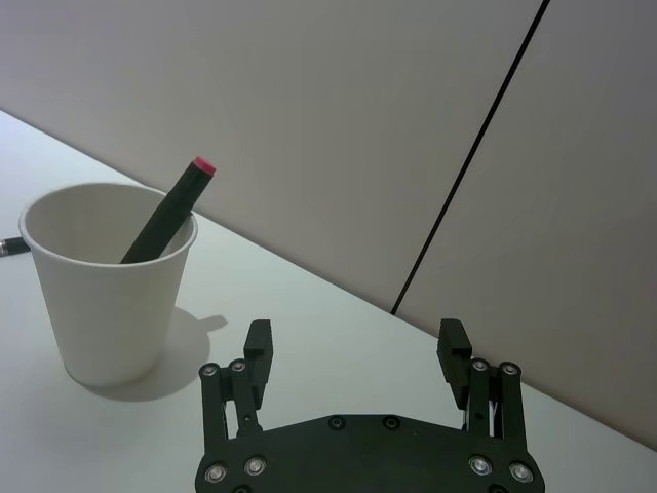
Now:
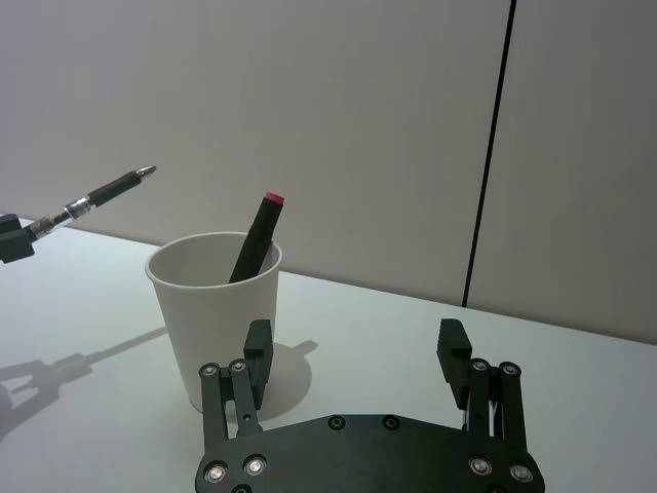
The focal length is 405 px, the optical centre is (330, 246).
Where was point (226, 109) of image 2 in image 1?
[191, 23]
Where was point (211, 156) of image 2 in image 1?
[165, 73]
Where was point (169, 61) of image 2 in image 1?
out of view
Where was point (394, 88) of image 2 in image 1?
[386, 63]
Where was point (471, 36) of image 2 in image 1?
[488, 31]
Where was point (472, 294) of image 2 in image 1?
[405, 301]
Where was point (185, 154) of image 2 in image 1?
[135, 61]
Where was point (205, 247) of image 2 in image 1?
[113, 197]
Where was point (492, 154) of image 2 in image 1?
[468, 170]
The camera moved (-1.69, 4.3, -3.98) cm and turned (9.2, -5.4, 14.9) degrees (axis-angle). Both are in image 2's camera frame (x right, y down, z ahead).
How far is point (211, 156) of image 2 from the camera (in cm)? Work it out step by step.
Match in image 1: (165, 73)
Lens distortion: small
With the camera's turn undone = (165, 73) rotated by (-9.2, 5.4, -14.9) degrees = (186, 188)
Parallax in y = 188 - 156 = 32 px
Pixels from centre = 188 - 246 = -58 px
Depth = (focal length * move down - pixels from centre * move ahead) / parallax = (405 * 4.3 - (-58) * (-3.98)) / 32 = (1741.5 - 230.84) / 32 = 1510.66 / 32 = 47.2 cm
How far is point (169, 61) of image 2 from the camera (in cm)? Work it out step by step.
Match in image 1: out of view, so can't triangulate
Estimated depth: about 44.6 cm
